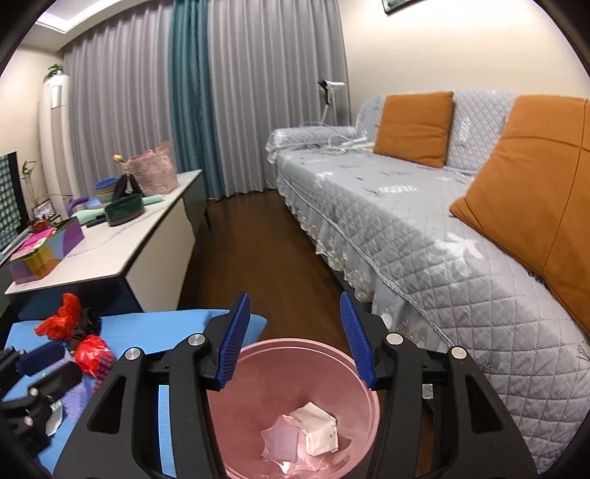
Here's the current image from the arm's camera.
the round pink plastic bin seen at (363,398) depth estimate ... 0.257m
camera-to-grey quilted sofa seen at (424,228) distance ... 0.351m
pixel of the folded white paper packet ... (319,427)
3D distance between the point at (303,331) and the point at (245,356) ... 0.394m
